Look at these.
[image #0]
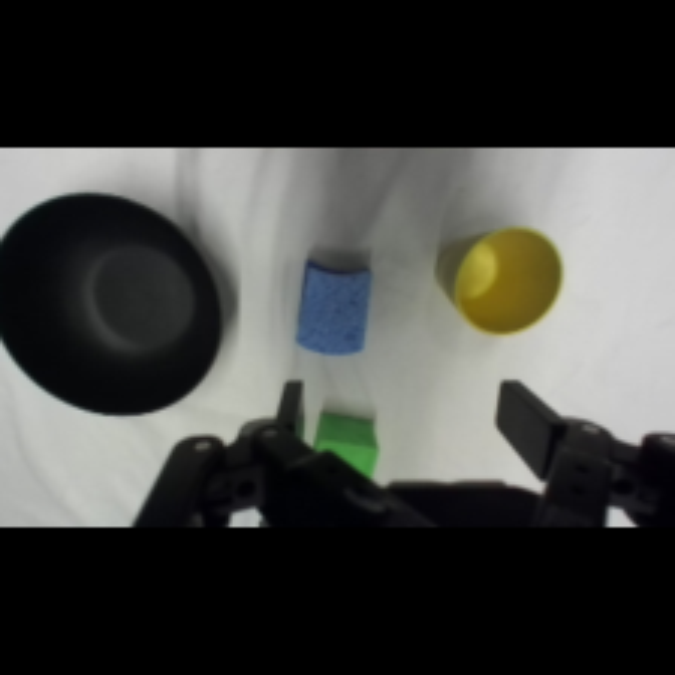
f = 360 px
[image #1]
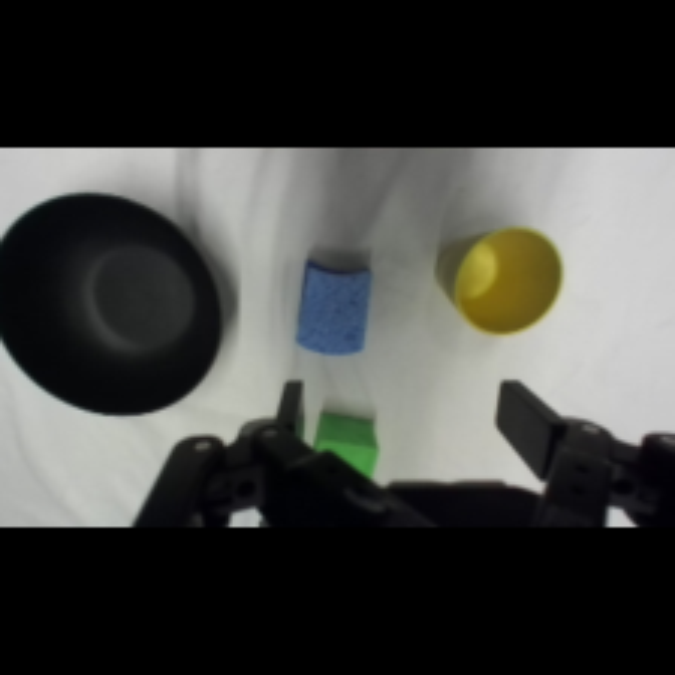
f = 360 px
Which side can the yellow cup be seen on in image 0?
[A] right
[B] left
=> A
